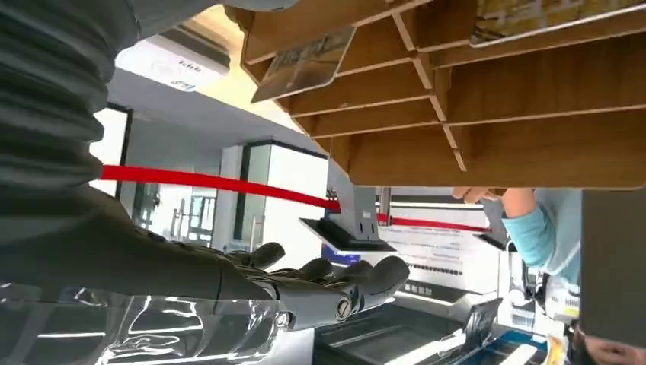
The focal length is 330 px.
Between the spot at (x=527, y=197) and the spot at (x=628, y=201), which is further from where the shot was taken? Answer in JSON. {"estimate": "spot at (x=527, y=197)"}
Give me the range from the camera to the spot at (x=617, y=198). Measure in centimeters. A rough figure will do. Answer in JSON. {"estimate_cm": 26}
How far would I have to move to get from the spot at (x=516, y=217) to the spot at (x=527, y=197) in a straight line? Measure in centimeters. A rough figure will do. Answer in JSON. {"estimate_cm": 5}
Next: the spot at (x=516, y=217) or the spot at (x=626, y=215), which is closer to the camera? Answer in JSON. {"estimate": "spot at (x=626, y=215)"}
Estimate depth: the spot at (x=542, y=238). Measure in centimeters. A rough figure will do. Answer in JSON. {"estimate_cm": 74}
